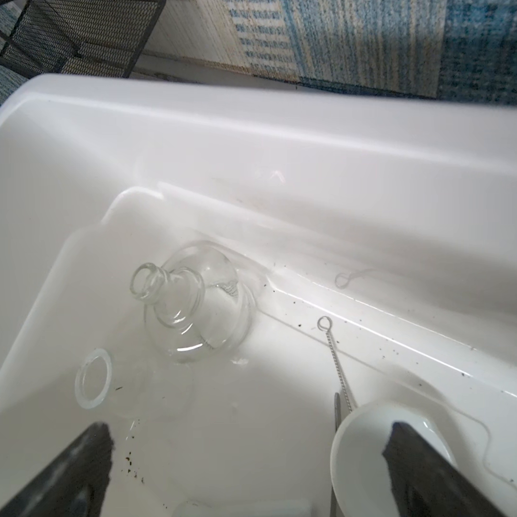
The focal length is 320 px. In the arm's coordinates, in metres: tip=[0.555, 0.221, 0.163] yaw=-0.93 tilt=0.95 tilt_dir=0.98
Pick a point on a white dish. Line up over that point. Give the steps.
White dish: at (361, 479)
Spot straight below the gripper: (334, 426)
Error right in the image ≈ 0.016 m
Error up in the image ≈ -0.023 m
Image right, in the arm's axes = (cos(yaw), sin(yaw)) = (cos(-0.93), sin(-0.93)) = (0.598, -0.802)
Image up, in the arm's axes = (-sin(yaw), cos(yaw)) = (0.802, 0.598)
Move = error right * image right + error up * image up = 0.016 * (0.598, -0.802) + (-0.023) * (0.802, 0.598) = (-0.009, -0.027) m
Target = tip + move = (0.555, 0.221) + (-0.009, -0.027) = (0.546, 0.194) m
Distance to move = sqrt((-0.009)^2 + (-0.027)^2) = 0.028 m
Lined up already (within 0.02 m)? 0.028 >= 0.02, so no
